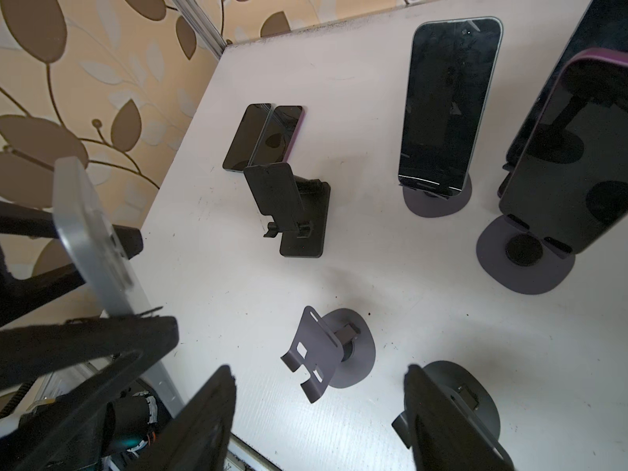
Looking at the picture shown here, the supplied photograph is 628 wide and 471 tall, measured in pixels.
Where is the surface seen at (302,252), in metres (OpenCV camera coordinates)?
(-0.016, 0.023, 0.392)

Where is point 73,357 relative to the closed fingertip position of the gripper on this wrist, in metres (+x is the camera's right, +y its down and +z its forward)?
(-0.088, -0.008, 0.000)

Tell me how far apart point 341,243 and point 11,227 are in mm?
311

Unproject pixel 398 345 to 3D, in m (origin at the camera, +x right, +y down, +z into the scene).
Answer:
(0.098, 0.118, 0.307)

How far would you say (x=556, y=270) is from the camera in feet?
0.879

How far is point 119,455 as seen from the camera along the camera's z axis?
0.399m

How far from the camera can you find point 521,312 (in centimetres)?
27.0

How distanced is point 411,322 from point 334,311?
94 millimetres

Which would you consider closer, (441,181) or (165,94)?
(441,181)

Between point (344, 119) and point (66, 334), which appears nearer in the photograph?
point (66, 334)

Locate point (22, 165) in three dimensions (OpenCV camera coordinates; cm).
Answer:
(-51.7, -11.5, 46.9)

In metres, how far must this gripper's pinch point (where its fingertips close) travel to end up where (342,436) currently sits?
0.264

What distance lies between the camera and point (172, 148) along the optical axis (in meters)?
0.679

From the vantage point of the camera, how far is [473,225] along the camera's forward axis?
1.030ft

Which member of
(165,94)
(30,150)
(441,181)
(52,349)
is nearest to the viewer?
(52,349)

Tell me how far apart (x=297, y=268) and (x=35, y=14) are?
599 mm

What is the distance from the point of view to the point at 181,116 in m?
0.680

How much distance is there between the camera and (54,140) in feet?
1.628

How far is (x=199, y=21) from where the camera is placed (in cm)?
65.7

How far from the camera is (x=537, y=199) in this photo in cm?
21.7

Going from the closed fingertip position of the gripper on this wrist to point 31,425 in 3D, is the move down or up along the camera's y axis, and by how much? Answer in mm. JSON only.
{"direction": "down", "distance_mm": 18}

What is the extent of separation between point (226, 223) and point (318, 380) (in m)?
0.311

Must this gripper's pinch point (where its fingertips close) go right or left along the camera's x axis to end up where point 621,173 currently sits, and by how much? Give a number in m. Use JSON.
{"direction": "right", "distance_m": 0.187}

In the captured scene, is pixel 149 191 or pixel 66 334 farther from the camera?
pixel 149 191

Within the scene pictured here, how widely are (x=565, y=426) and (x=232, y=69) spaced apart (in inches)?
31.56

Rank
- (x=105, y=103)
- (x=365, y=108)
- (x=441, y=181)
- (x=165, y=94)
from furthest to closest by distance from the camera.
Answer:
(x=165, y=94) > (x=105, y=103) > (x=365, y=108) > (x=441, y=181)

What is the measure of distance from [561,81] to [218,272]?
0.455 meters
